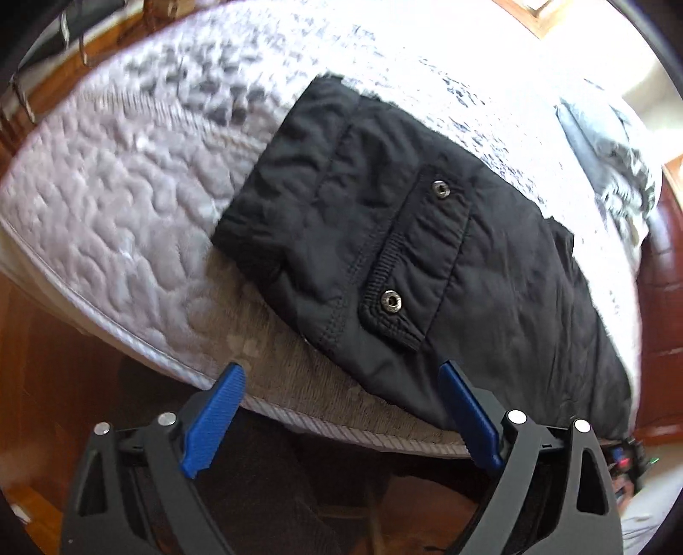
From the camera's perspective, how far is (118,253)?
0.383 feet

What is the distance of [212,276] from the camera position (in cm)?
13.7

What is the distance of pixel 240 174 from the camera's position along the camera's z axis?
0.159 meters

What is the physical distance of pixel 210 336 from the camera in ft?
0.432

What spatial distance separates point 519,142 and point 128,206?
633 mm

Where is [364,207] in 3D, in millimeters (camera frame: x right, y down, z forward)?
(13, -47, 143)

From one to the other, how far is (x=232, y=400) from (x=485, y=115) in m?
0.549

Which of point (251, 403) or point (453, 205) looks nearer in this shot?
point (251, 403)

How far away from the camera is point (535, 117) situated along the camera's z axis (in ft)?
1.897

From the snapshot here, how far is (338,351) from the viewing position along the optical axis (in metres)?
0.122

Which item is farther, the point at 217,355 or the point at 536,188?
the point at 536,188

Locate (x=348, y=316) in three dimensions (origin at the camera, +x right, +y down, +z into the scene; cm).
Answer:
(0.4, 1.2, 12.9)

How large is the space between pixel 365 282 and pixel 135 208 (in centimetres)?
15.4

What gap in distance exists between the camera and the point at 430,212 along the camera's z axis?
0.153 meters

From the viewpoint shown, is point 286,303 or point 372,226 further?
point 372,226

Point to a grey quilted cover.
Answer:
(120, 205)

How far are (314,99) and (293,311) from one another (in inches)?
5.59

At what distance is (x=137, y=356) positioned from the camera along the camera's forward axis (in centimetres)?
11.6
